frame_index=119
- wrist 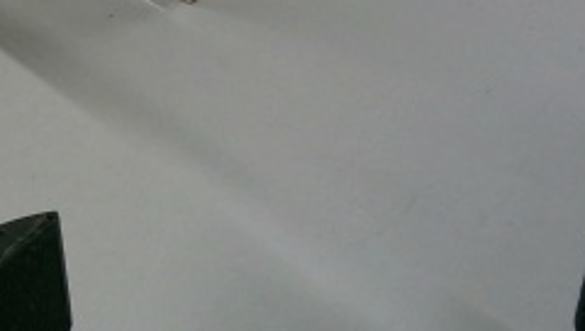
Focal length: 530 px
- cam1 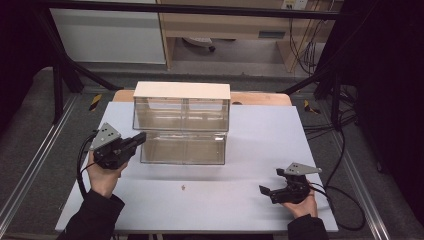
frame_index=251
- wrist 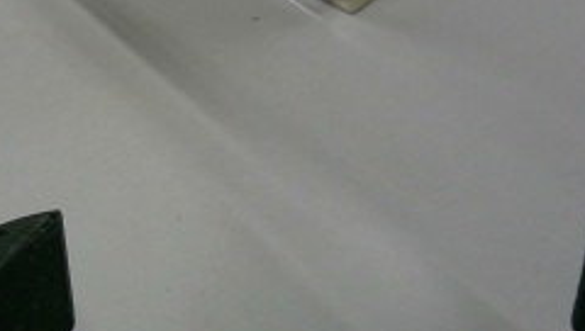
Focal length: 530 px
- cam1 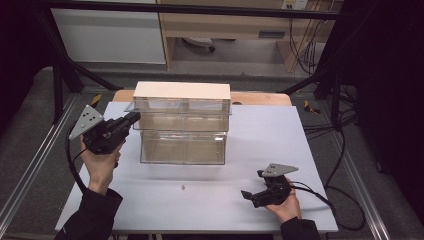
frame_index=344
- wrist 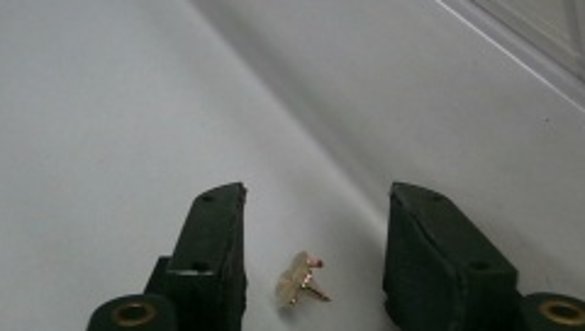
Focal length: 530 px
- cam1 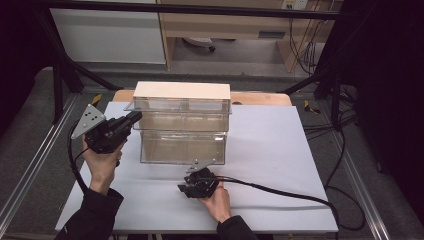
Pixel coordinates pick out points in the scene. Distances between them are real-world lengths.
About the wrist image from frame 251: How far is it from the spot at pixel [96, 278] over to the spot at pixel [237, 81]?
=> 0.077 metres
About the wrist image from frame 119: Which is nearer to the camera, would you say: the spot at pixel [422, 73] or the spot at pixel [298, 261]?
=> The spot at pixel [298, 261]
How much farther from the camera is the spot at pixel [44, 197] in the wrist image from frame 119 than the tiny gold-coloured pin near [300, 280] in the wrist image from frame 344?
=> 0.046 metres
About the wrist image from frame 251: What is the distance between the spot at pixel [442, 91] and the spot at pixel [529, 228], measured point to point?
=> 0.051 metres
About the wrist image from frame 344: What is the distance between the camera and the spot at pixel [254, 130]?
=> 0.144 metres
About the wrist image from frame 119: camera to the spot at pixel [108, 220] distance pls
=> 0.154 metres
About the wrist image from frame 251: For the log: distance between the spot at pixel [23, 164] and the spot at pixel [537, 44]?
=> 0.167 metres
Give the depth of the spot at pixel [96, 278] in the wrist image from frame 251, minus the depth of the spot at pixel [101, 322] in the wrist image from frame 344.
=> 0.073 metres
